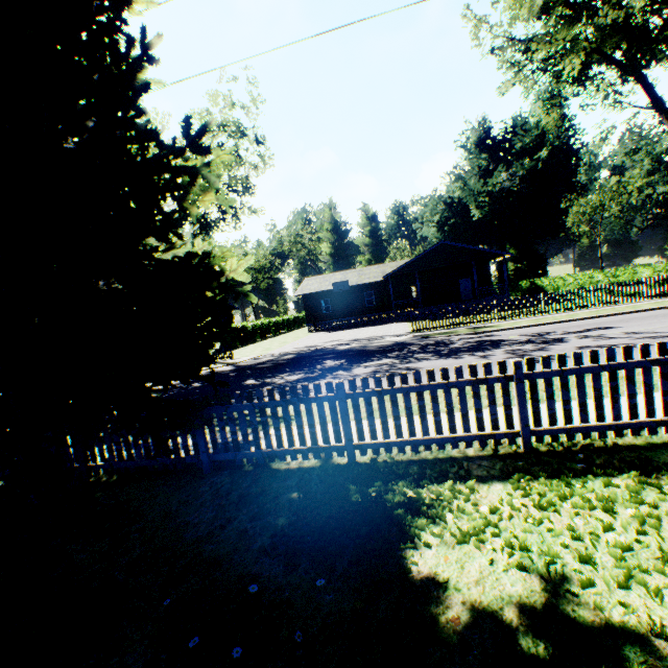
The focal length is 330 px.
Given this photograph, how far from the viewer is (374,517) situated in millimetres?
3703

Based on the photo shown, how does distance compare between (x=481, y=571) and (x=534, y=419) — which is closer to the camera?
(x=481, y=571)

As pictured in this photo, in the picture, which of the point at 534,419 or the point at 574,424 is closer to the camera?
the point at 534,419

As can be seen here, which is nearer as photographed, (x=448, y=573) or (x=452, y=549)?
(x=448, y=573)

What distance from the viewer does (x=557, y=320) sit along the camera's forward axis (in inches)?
617

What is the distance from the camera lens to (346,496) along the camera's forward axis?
4.25m

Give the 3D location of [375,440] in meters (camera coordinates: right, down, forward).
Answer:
(0.63, 1.64, 5.12)

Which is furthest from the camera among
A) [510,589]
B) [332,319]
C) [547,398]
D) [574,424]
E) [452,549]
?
[332,319]

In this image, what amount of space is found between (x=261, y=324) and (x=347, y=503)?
3988cm

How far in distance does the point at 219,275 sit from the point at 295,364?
1052cm

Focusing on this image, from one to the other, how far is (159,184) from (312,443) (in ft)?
15.5

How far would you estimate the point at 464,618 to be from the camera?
2.46 m

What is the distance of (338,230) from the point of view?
2731 inches

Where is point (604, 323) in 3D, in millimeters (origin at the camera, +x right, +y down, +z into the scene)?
(11087, -449, 13672)

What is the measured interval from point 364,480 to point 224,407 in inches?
101

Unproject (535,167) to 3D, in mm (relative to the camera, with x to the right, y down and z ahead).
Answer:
(22222, -18318, 36750)

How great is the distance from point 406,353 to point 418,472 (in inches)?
389

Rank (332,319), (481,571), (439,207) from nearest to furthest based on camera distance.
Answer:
(481,571) < (332,319) < (439,207)

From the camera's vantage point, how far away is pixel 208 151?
14.2ft

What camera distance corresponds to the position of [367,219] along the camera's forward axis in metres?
72.3

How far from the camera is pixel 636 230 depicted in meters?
74.8

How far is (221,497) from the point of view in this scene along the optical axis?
4777 mm

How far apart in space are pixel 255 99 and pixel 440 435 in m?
30.8
